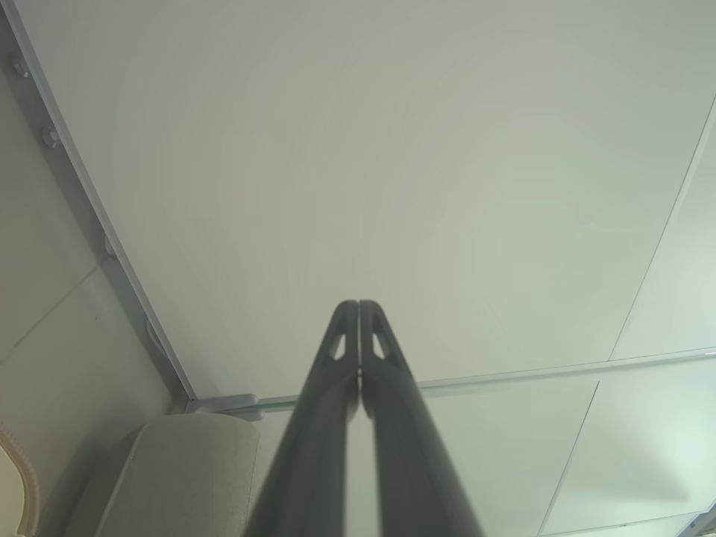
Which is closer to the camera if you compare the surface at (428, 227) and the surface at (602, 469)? the surface at (428, 227)
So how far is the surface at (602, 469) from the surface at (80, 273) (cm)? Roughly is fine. approximately 161 cm
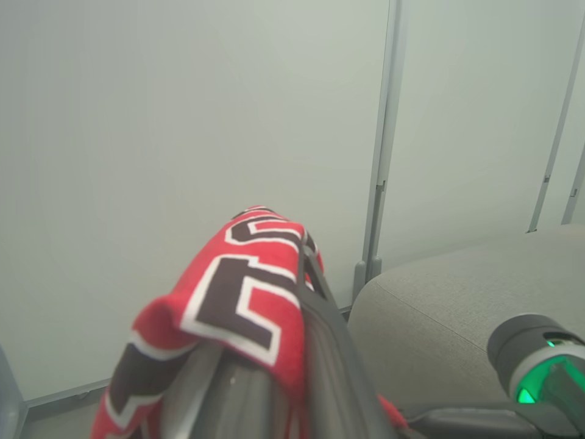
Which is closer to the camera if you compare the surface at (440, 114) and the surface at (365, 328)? the surface at (365, 328)
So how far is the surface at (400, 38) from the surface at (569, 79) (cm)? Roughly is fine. approximately 100 cm
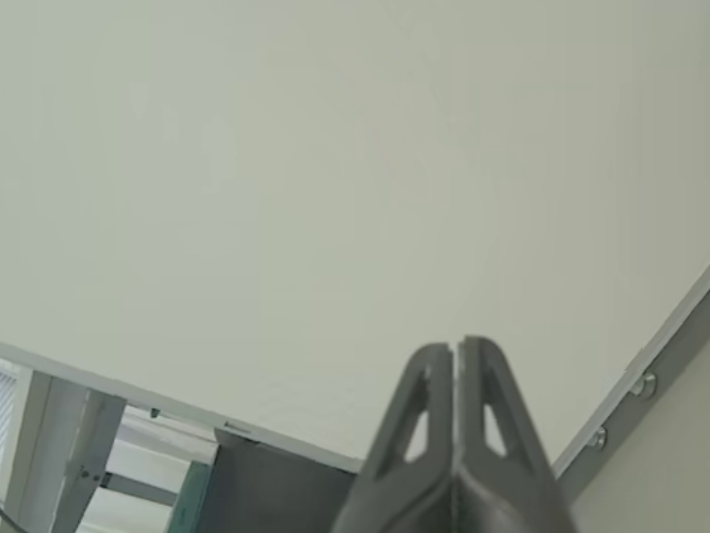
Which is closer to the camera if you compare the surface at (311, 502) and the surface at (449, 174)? the surface at (449, 174)
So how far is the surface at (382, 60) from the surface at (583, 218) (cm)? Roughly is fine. approximately 27 cm
